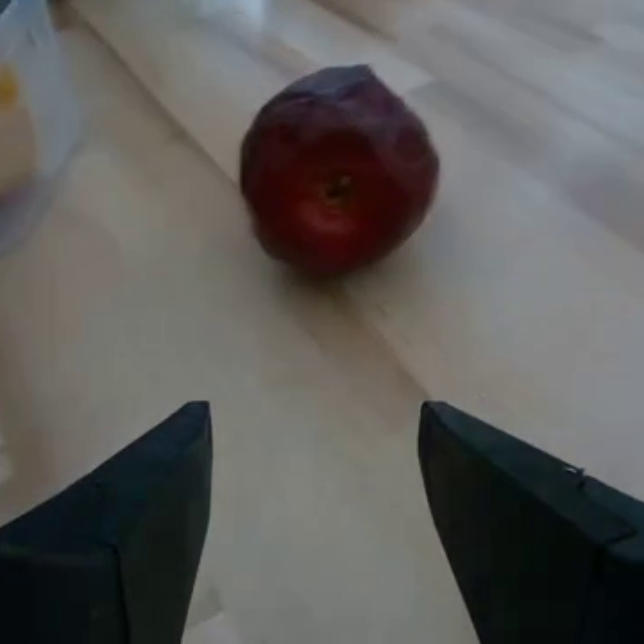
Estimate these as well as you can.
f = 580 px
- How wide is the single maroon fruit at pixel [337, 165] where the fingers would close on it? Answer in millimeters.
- around 70 mm
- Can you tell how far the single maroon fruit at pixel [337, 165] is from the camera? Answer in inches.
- around 7.7 in
